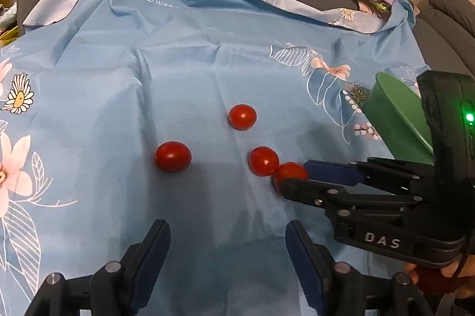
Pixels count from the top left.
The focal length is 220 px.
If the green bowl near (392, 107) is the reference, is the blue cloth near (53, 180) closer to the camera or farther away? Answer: closer
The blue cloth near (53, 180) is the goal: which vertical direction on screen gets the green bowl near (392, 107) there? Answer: down
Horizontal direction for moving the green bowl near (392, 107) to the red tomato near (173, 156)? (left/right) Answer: left
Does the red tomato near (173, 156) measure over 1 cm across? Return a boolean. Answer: true
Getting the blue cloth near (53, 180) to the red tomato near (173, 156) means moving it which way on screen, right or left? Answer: right
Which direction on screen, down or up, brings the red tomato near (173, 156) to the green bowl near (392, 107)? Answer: up
